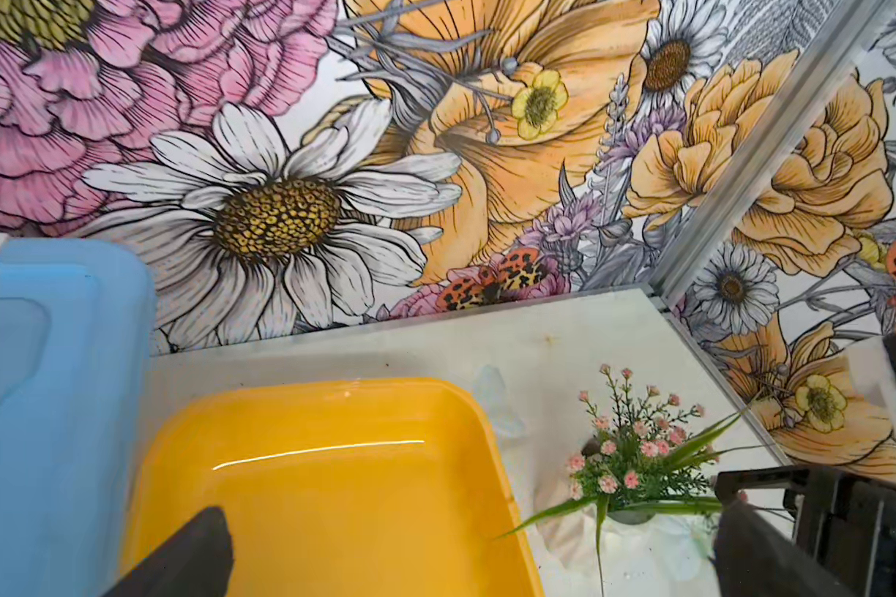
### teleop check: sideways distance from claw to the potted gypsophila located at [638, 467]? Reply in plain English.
0.115 metres to the right, more or less.

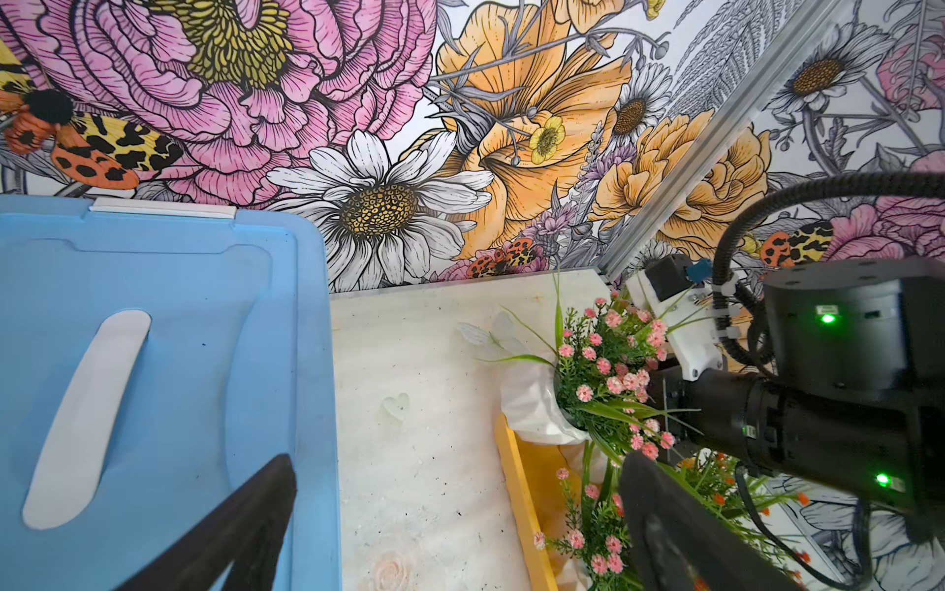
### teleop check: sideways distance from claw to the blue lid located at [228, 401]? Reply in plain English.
0.144 metres to the left, more or less.

